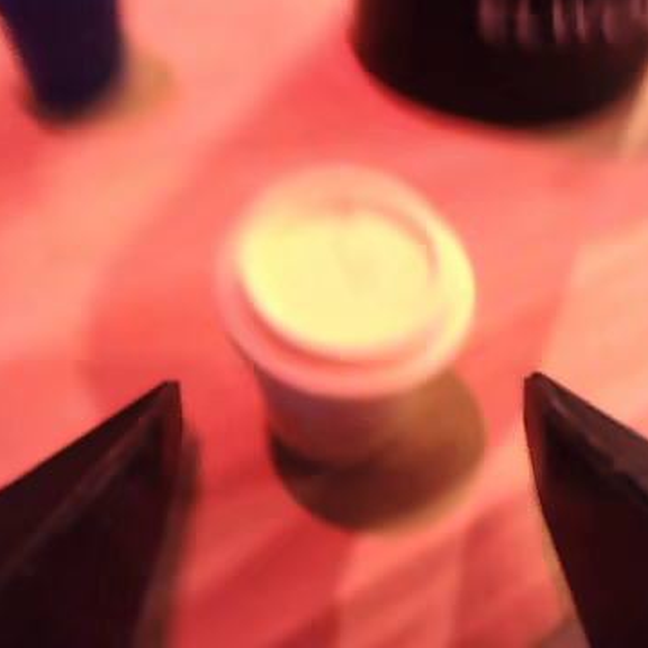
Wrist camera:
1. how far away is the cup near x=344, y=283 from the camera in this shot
From the lens, the cup near x=344, y=283 is about 11.3 centimetres away.
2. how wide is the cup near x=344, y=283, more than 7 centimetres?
No
